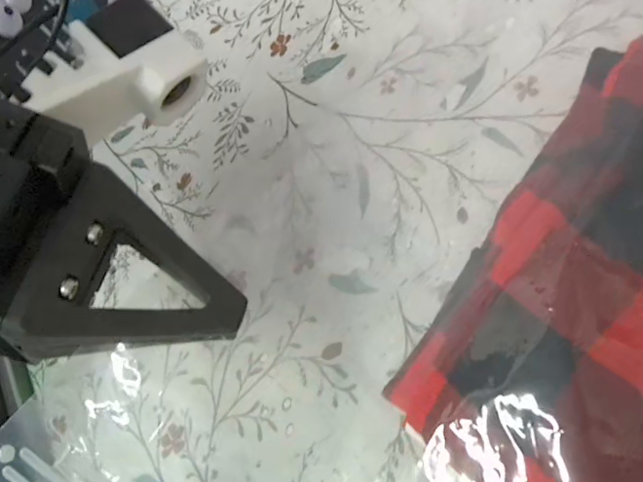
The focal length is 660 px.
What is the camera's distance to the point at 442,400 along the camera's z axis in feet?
0.769

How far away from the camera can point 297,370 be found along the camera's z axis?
1.056 ft

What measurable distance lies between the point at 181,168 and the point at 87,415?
14.9 cm

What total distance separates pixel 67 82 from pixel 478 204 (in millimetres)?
180

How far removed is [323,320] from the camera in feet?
1.065

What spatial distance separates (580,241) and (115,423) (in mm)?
271

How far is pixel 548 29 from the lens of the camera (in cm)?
31.5

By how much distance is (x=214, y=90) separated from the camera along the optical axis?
0.470 meters

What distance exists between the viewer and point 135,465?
358 millimetres

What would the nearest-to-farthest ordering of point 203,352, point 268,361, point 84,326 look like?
point 84,326 < point 268,361 < point 203,352

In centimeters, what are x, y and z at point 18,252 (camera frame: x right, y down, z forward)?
(-9.9, 0.3, 24.3)

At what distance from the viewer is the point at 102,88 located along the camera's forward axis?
0.936 ft

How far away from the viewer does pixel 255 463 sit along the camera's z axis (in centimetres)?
31.3

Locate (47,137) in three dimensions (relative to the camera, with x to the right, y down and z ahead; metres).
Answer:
(-0.091, -0.034, 0.245)

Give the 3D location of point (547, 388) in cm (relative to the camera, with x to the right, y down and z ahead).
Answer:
(7.5, 4.5, 20.8)

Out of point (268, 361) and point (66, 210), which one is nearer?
point (66, 210)

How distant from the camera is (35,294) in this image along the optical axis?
0.242 meters

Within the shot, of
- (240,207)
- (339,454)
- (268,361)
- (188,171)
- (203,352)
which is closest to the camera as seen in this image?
(339,454)

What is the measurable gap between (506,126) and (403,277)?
0.085 m

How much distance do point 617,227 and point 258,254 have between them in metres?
0.207

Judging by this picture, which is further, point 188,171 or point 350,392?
point 188,171

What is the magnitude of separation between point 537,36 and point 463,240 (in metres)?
0.110
